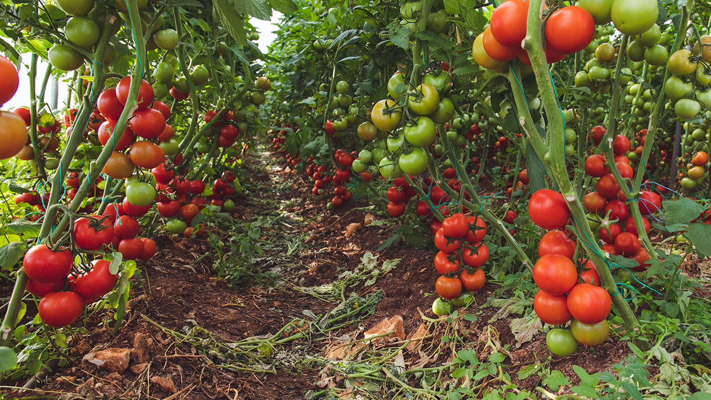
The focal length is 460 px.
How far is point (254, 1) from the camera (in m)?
0.83
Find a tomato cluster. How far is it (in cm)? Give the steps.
Position in the image: (565, 280)
Opposite edges: (541, 189), (584, 343)
Span in pixels = √((584 − 541)² + (343 − 189)²) = 160 px
Real span ≈ 25.3 cm
Distance = focal length × real span / span in pixels = 460 × 25.3 / 160 = 72.7 cm
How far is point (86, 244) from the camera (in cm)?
78.8
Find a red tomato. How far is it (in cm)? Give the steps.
Position in the image: (569, 29)
Opposite edges: (546, 40), (592, 18)
Span in pixels = √((592 − 546)² + (40 − 18)²) = 51 px
Real span ≈ 6.9 cm
Distance = focal length × real span / span in pixels = 460 × 6.9 / 51 = 62.2 cm
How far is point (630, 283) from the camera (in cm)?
96.2
